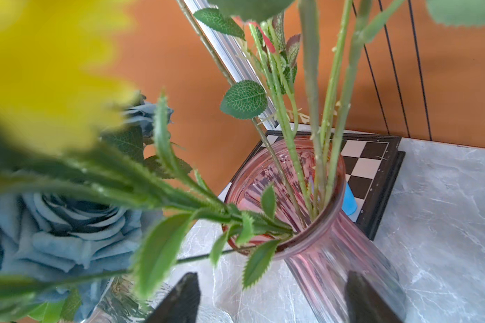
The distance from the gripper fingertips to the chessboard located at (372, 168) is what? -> Around 0.309 m, I'd say.
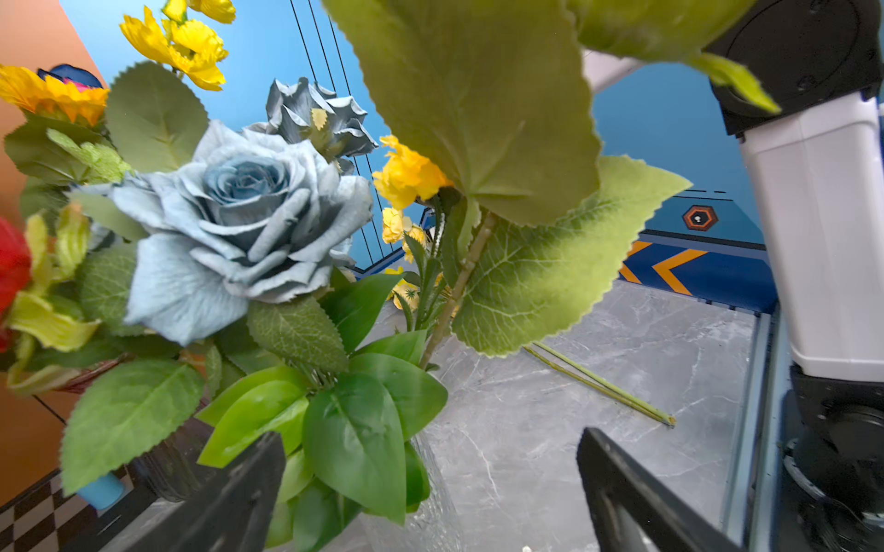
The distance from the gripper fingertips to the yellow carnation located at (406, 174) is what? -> Around 0.094 m, I'd say.
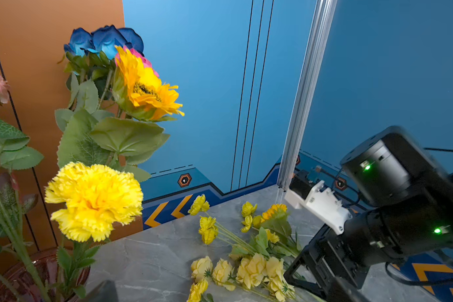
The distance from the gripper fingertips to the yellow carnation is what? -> Around 0.130 m, I'd say.
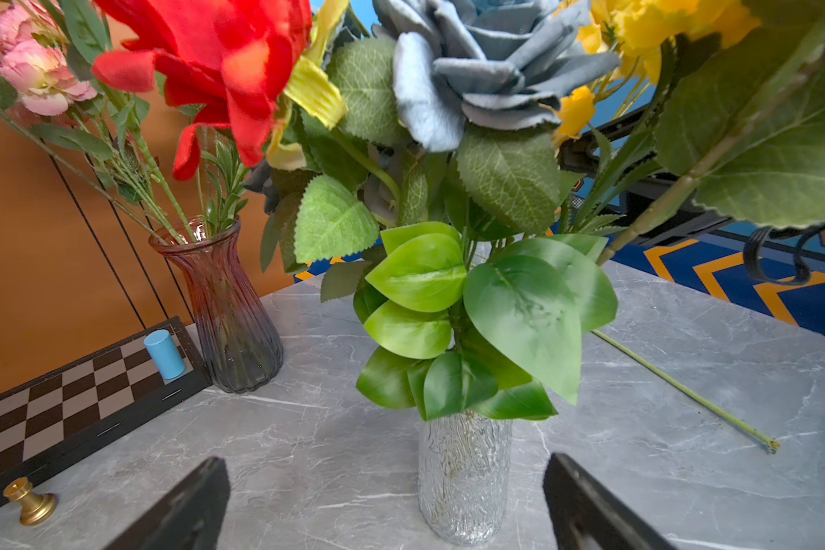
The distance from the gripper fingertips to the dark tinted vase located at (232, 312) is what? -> Around 0.385 m, I'd say.
